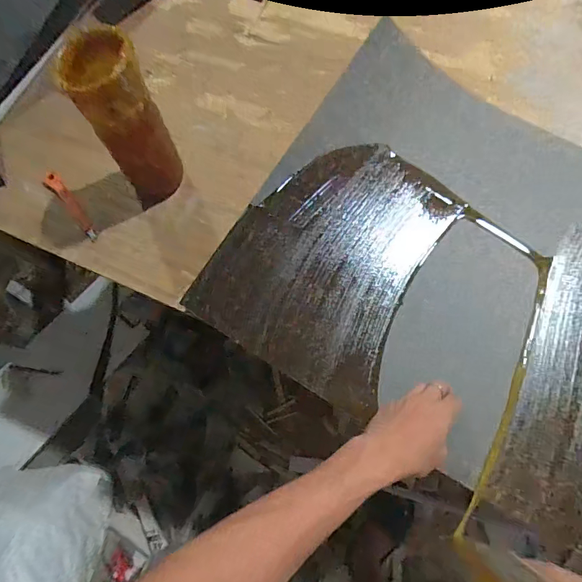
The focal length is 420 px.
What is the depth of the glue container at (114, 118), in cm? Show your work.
Edges: (74, 35), (178, 189)
Real size: about 24.7 cm
Apparent size = sqrt((178 - 74)^2 + (189 - 35)^2) = 186 px
Distance from the camera = focal length * real size / apparent size = 420 * 24.7 / 186 = 55.8 cm
